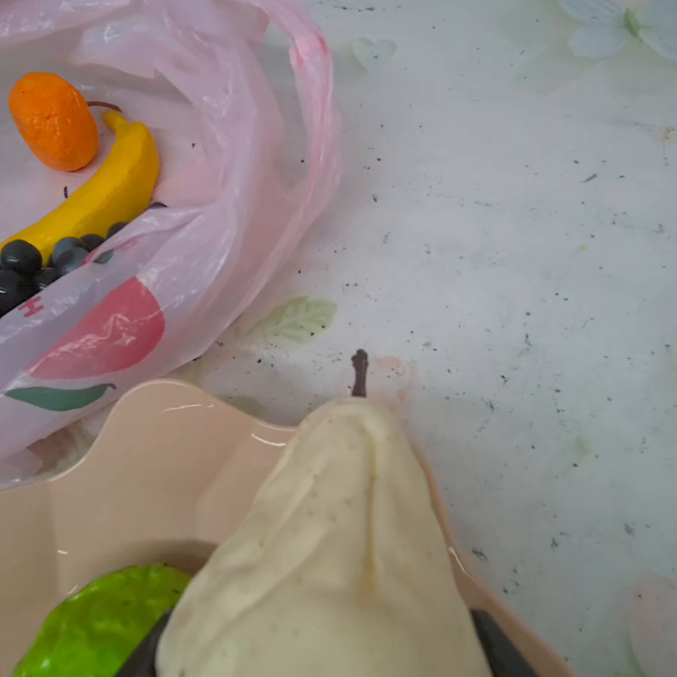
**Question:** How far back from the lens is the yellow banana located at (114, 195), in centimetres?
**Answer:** Somewhere near 27.6 cm.

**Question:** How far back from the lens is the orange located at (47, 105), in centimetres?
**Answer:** Somewhere near 28.2 cm.

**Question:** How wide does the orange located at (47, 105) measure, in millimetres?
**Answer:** Just about 45 mm.

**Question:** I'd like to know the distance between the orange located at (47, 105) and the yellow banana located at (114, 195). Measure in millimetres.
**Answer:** They're about 71 mm apart.

